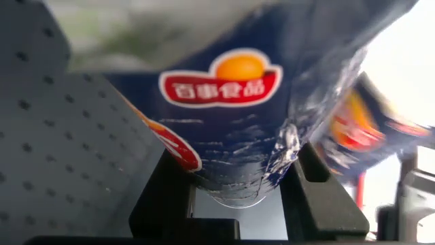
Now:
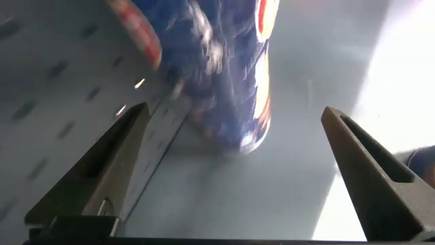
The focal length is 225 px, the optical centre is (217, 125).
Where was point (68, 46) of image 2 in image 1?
[89, 108]
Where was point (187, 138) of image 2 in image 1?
[154, 160]
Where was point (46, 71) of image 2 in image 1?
[78, 121]
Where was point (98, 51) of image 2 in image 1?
[102, 109]
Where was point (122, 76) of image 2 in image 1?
[113, 121]
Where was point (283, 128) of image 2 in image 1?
hidden
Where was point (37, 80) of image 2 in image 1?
[74, 125]
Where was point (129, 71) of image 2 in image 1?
[117, 117]
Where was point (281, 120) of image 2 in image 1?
hidden
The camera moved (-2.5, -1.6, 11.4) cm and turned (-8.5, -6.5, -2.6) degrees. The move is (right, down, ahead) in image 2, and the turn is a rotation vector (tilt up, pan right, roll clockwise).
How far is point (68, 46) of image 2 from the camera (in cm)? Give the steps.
In image 1: (89, 108)
Lens distortion: small
Without the rotation = (89, 108) rotated by (8.5, 6.5, 2.6) degrees = (120, 71)
Parallax in x = 120 - 68 = 52 px
Pixels from centre = 120 - 217 = -97 px
Depth = (focal length · move right - pixels from centre · move ahead) / parallax = (225 · (-2.5) - (-97) · 11.4) / 52 = (-562.5 - (-1105.8)) / 52 = 543.3 / 52 = 10.4 cm
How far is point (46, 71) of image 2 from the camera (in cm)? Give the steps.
In image 1: (78, 121)
Lens distortion: small
Without the rotation = (78, 121) rotated by (8.5, 6.5, 2.6) degrees = (110, 83)
Parallax in x = 110 - 46 = 64 px
Pixels from centre = 110 - 217 = -107 px
Depth = (focal length · move right - pixels from centre · move ahead) / parallax = (225 · (-2.5) - (-107) · 11.4) / 64 = (-562.5 - (-1219.8)) / 64 = 657.3 / 64 = 10.3 cm
